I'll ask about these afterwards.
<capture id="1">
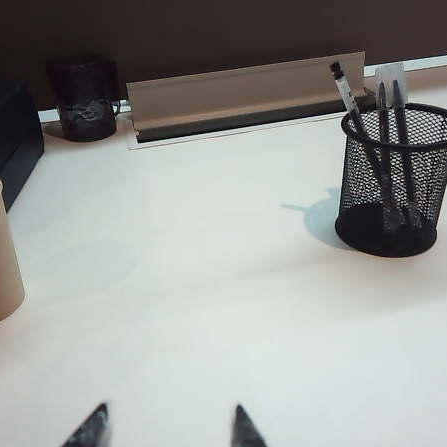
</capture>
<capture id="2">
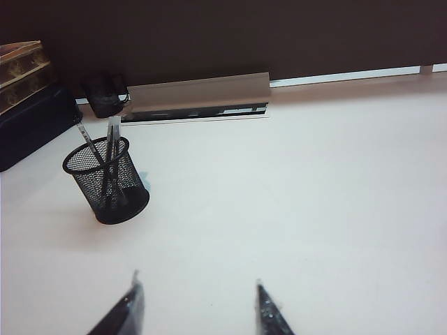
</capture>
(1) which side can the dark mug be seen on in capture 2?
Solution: left
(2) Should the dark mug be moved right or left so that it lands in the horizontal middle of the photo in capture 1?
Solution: right
